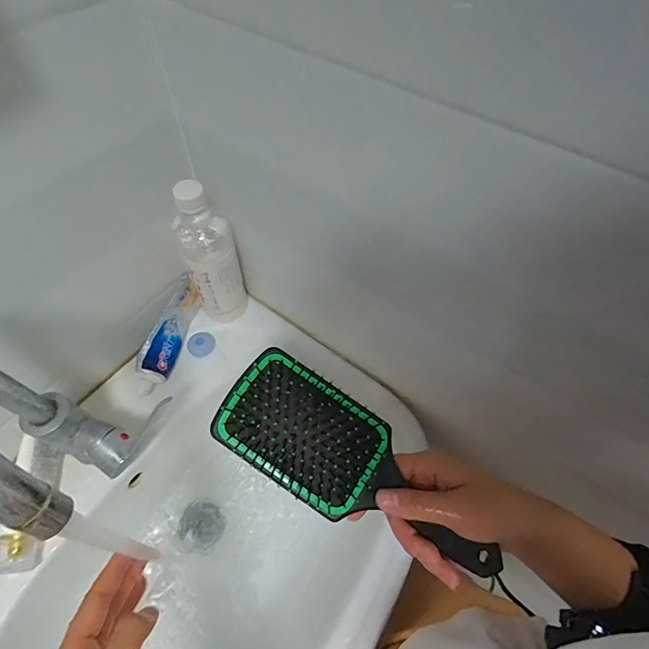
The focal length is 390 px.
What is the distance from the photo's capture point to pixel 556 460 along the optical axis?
414 mm

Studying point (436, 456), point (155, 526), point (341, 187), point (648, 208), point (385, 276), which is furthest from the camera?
point (155, 526)

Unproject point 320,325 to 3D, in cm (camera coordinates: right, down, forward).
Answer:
(-0.6, 0.1, 51.8)

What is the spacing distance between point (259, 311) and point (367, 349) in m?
0.18

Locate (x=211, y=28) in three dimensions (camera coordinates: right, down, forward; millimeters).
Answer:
(-85, -222, 291)

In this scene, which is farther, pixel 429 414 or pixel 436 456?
pixel 429 414

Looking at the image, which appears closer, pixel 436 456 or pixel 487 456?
pixel 436 456

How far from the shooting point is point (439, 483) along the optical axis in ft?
0.89

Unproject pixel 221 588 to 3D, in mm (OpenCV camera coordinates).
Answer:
(-132, 339, 495)

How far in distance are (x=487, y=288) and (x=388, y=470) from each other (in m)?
0.17

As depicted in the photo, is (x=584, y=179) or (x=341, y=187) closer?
(x=584, y=179)

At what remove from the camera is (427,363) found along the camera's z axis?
0.43 m

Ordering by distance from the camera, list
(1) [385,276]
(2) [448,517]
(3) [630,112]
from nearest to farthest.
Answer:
(3) [630,112], (2) [448,517], (1) [385,276]

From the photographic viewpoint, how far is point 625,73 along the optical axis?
0.457ft

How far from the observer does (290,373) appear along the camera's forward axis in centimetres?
28.5

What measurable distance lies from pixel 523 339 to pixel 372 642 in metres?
0.34

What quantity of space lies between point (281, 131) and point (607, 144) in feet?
0.76

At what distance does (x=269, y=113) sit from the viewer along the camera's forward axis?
0.32m

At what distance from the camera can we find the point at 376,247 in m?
0.36

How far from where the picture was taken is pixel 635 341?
0.887 feet

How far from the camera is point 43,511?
19.5 cm

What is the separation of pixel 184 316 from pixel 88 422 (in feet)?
0.61

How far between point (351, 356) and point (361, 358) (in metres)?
0.02
